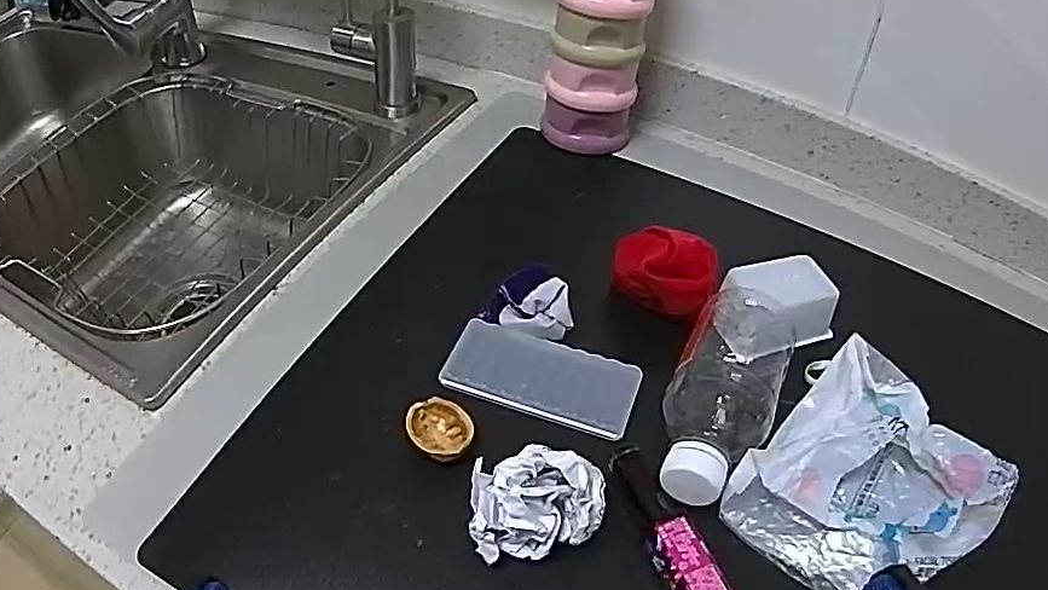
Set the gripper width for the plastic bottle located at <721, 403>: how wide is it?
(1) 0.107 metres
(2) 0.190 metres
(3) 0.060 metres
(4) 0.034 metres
3
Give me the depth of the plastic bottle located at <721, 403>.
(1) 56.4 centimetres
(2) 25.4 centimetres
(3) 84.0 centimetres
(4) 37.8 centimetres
4
